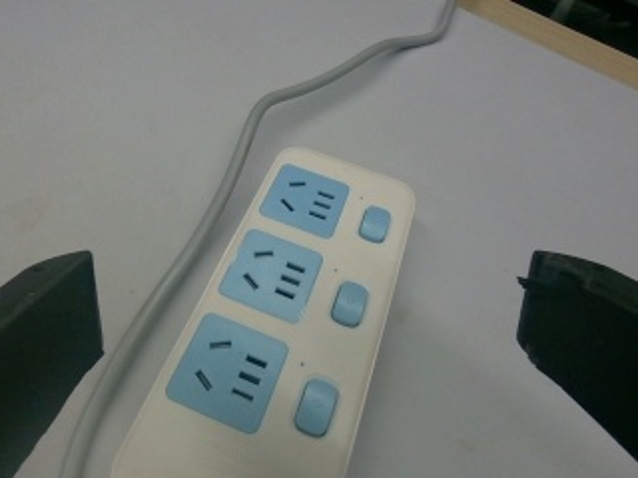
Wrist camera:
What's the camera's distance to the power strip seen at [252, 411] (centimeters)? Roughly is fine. 15 centimeters.
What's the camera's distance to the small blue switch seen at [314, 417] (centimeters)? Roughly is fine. 14 centimeters.
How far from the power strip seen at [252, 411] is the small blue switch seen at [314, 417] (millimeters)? 21 millimeters.
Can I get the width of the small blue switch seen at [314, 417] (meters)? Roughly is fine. 0.01 meters.
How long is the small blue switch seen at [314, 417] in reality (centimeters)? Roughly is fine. 2 centimeters.
